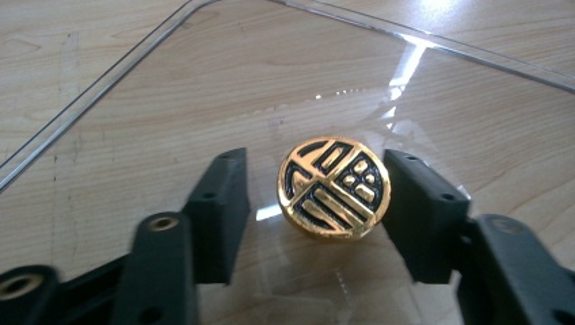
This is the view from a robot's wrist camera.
Question: Would the round gold medallion go between two walls 50 millimeters apart? Return a boolean.
Answer: true

Question: Along the viewing direction, how far away is the round gold medallion (millimeters)? Digits only.
Answer: 76

